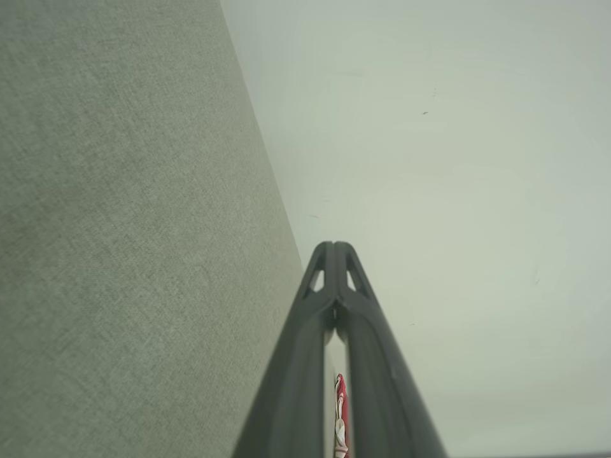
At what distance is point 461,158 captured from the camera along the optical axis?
21.01 inches

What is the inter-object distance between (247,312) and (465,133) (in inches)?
18.58

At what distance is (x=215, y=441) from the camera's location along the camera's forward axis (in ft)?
0.701

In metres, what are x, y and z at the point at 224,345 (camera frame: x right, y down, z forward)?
(-0.063, 0.092, 0.239)

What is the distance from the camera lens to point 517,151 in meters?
0.500

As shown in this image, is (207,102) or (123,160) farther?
(207,102)

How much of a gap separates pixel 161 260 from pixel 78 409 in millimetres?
85

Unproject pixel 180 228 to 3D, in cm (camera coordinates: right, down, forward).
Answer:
(-8.4, -0.1, 21.1)

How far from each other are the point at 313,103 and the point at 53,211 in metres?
0.496

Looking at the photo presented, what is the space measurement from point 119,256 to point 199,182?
0.095 metres

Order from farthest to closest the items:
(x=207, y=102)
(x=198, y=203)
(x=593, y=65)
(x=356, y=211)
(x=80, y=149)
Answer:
(x=356, y=211) > (x=593, y=65) > (x=207, y=102) > (x=198, y=203) > (x=80, y=149)

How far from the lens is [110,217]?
6.35 inches

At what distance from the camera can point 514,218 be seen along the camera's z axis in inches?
21.71

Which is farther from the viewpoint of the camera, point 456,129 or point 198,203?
point 456,129

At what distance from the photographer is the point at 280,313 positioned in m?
0.359

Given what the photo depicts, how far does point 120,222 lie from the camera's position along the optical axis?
166 millimetres

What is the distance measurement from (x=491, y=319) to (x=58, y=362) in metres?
0.782

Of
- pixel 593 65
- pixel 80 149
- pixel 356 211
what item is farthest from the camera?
pixel 356 211

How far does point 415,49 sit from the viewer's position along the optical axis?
50.0 cm

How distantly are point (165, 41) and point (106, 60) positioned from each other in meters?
0.074

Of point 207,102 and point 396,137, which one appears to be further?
point 396,137

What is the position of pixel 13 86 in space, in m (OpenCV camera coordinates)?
(-0.118, -0.058, 0.125)

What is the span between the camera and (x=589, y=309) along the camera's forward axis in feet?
2.011
